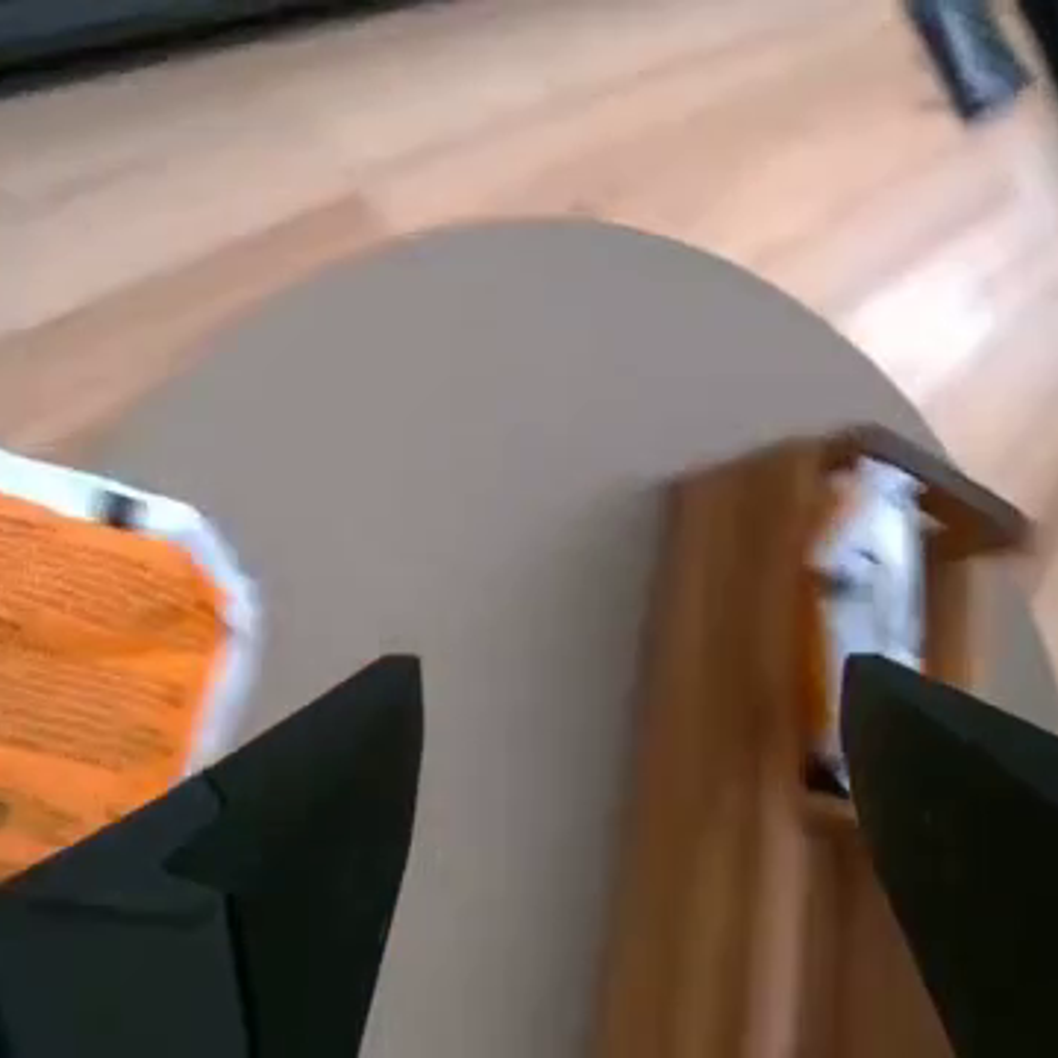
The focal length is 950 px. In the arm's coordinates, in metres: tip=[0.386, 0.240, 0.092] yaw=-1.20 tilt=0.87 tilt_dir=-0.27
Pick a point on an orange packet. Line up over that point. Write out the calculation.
Orange packet: at (24, 680)
Going straight down, the gripper lands at: (310, 762)
Gap right in the image ≈ -0.054 m
Gap up in the image ≈ 0.010 m
Image right, in the arm's axes = (cos(yaw), sin(yaw)) = (cos(-1.20), sin(-1.20)) = (0.362, -0.932)
Image up, in the arm's axes = (-sin(yaw), cos(yaw)) = (0.932, 0.362)
Move = gap right * image right + gap up * image up = -0.054 * (0.362, -0.932) + 0.010 * (0.932, 0.362) = (-0.010, 0.054) m
Target = tip + move = (0.386, 0.240) + (-0.010, 0.054) = (0.376, 0.294) m
Length of the move = sqrt((-0.010)^2 + 0.054^2) = 0.055 m
Lined up before the move (within 0.02 m)? 0.055 >= 0.02, so no
